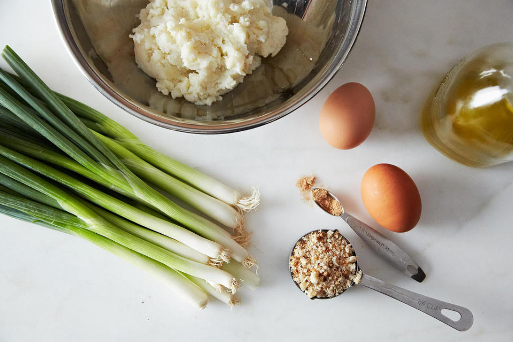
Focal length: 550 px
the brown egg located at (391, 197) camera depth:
0.420 m
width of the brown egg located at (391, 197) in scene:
0.042 m
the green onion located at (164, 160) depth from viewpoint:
0.439 m
